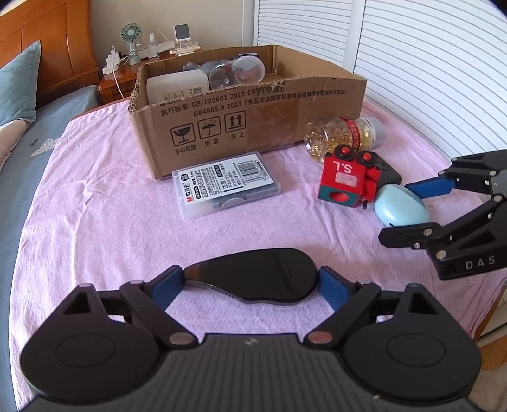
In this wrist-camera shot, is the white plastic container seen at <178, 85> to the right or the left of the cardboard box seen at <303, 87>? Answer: Left
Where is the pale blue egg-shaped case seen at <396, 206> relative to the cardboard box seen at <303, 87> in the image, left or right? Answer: Right
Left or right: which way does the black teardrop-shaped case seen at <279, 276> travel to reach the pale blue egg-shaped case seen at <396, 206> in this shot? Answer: Right
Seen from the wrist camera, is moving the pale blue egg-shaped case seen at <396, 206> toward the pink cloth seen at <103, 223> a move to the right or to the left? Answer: Left
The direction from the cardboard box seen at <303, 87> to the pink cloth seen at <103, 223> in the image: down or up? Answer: Down
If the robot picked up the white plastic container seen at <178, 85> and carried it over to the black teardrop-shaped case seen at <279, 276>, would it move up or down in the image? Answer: Down
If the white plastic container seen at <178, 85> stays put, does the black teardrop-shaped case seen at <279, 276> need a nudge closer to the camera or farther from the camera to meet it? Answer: Farther
